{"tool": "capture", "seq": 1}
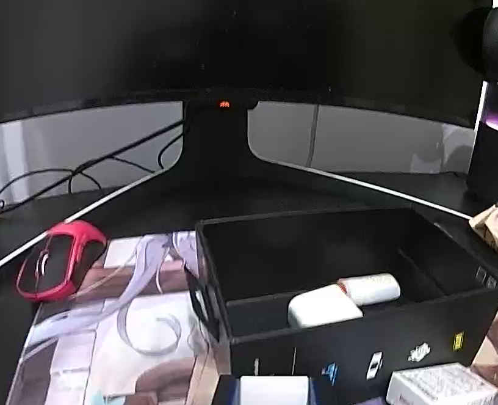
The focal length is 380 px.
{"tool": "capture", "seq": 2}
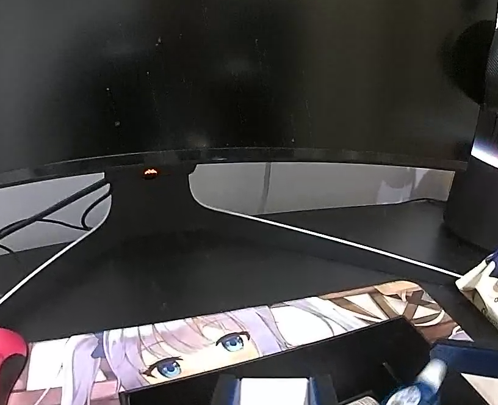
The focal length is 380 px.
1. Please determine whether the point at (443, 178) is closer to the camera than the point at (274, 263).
no
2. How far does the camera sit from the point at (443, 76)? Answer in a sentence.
It's about 29.3 centimetres away.
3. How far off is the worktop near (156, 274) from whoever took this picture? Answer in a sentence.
I'd estimate 36.6 centimetres.
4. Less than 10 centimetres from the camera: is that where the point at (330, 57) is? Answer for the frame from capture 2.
no
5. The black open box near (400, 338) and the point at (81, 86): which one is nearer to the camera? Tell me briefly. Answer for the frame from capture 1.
The black open box near (400, 338).
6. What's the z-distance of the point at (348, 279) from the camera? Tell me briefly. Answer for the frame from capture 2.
Maybe 36.8 centimetres.
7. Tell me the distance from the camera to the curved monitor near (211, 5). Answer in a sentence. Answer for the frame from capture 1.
It's about 31.2 centimetres away.
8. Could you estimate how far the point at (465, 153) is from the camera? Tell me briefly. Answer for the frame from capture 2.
Approximately 33.6 centimetres.
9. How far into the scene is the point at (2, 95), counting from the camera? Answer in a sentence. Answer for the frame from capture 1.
I'd say 29.7 centimetres.
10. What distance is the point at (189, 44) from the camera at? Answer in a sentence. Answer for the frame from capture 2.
I'd say 22.7 centimetres.
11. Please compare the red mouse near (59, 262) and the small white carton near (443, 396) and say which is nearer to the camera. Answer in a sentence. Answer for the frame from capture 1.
I'd say the small white carton.
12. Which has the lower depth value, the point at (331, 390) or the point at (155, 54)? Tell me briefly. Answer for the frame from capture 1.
Closer: the point at (331, 390)
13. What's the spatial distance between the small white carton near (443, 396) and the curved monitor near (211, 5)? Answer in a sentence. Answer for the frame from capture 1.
I'd say 34.9 centimetres.
